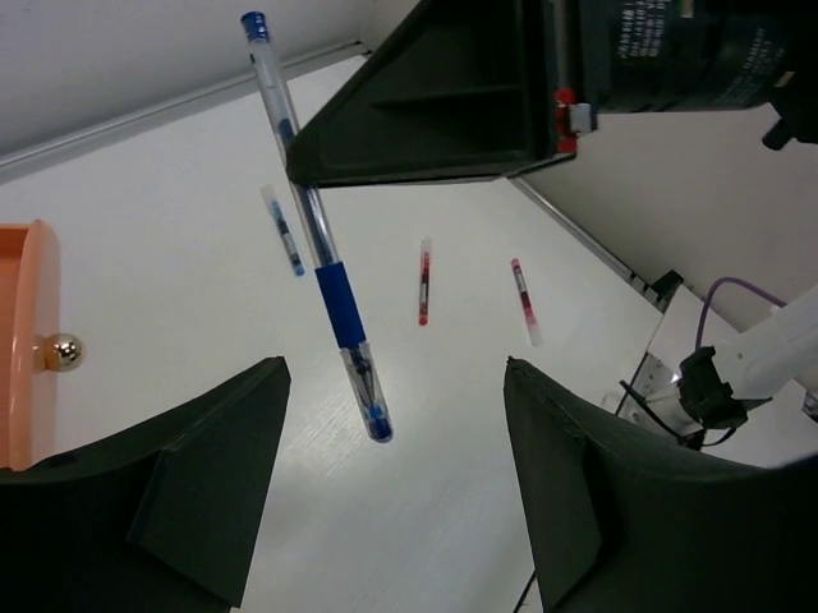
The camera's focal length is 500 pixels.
Q1. Euclidean distance, fingertips → the small gold knob? Measure in inches.
A1. 9.2 inches.

Q2. Which side would I find the blue pen located at (339, 300) on relative to my fingers, left or right?
A2. Left.

Q3. How far must the end effector move forward until its tips are level with the blue pen located at (339, 300)? Measure in inches.
A3. 0.9 inches.

